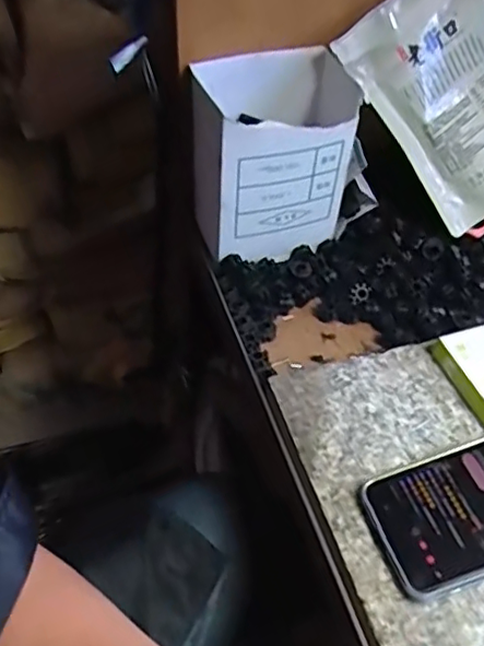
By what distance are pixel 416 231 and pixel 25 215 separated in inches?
27.69

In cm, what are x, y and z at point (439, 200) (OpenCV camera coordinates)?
(17.4, -10.8, 55.2)

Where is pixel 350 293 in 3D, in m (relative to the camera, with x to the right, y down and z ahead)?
(0.094, -0.026, 0.548)

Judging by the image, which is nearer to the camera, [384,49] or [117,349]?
[384,49]

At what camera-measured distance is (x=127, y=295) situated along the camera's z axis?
123.5cm

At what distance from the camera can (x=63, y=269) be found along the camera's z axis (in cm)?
117.0

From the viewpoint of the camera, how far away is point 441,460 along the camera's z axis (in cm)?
40.0

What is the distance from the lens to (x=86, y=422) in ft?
4.42

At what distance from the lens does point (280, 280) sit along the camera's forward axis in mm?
545

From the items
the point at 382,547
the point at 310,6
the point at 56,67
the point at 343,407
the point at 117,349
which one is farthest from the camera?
the point at 117,349

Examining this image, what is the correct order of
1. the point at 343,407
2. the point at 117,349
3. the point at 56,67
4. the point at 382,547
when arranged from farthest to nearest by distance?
the point at 117,349 → the point at 56,67 → the point at 343,407 → the point at 382,547

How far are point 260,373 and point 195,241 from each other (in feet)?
0.73

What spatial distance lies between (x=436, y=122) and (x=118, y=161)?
70.4cm

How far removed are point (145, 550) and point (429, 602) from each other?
9.10 inches

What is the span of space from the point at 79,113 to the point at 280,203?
0.55 m

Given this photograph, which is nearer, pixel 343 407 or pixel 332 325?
pixel 343 407

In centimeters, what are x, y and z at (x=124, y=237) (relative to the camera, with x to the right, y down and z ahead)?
(-21.1, -15.2, 110.8)

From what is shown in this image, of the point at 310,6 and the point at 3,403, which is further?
the point at 3,403

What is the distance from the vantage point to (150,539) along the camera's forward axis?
0.50 m

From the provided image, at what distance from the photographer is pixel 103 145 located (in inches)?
41.61

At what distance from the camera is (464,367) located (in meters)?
0.46

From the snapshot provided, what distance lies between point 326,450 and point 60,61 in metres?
0.71

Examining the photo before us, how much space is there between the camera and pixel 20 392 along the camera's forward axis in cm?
135.7
